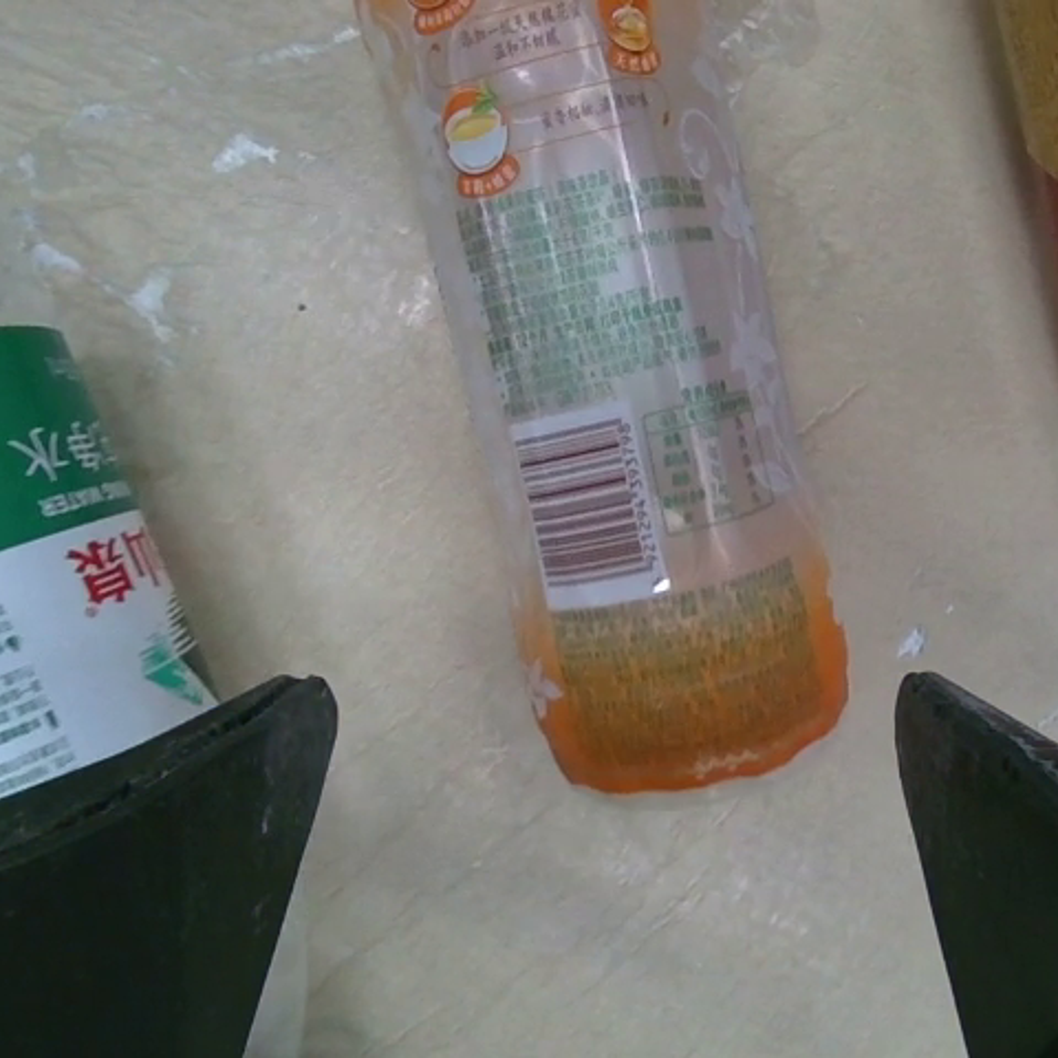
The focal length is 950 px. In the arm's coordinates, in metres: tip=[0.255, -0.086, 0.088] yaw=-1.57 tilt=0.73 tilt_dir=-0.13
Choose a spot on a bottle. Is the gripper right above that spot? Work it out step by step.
Bottle: at (556, 98)
Spot straight below the gripper: (601, 662)
Gap right in the picture ≈ -0.008 m
Gap up in the picture ≈ 0.094 m
Picture right, in the arm's axes = (cos(yaw), sin(yaw)) = (cos(-1.57), sin(-1.57)) = (0.001, -1.000)
Picture up, in the arm's axes = (-sin(yaw), cos(yaw)) = (1.000, 0.001)
Move = gap right · picture right + gap up · picture up = -0.008 · (0.001, -1.000) + 0.094 · (1.000, 0.001) = (0.094, 0.008) m
New position = tip + move = (0.255, -0.086) + (0.094, 0.008) = (0.349, -0.078) m
Distance to move = √(0.094² + 0.008²) = 0.094 m
Lined up (within 0.02 m)? 0.094 ≥ 0.02, so no
